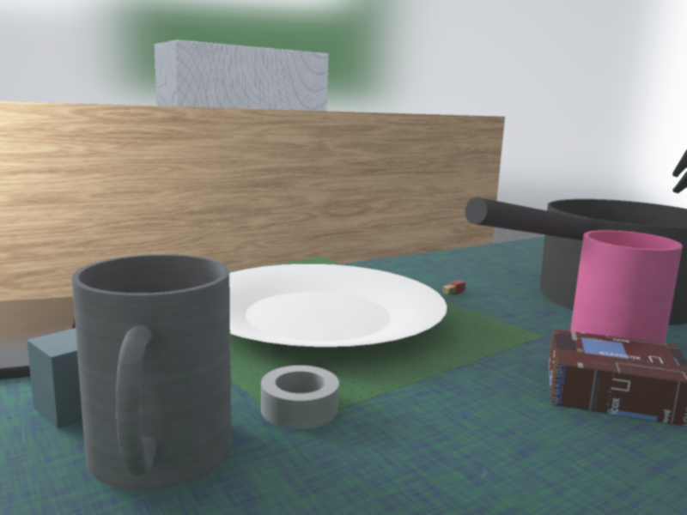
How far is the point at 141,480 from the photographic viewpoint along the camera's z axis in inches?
11.88

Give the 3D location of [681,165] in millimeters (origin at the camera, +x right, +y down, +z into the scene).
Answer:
(467, -127, 832)

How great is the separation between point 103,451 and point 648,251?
38.1 cm

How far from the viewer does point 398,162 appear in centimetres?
119.6

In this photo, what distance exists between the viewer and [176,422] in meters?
0.299

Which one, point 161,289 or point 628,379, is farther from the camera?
point 628,379

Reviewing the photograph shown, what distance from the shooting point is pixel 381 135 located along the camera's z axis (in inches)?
45.60

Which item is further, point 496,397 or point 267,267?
point 267,267

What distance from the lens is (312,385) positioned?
401mm

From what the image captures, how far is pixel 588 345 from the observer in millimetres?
432

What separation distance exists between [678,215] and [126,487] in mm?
627

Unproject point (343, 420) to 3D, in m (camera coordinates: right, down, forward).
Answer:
(0.000, 0.102, 0.378)

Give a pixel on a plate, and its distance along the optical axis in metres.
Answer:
(329, 305), 0.577 metres

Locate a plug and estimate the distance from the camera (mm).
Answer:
(454,287), 637 mm

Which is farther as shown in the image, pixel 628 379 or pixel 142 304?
pixel 628 379

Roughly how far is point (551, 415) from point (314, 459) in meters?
0.164

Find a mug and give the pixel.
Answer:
[626, 285]

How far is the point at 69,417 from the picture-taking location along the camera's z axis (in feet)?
1.180

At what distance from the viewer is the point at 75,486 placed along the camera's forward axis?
305mm

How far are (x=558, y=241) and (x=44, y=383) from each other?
0.481 m
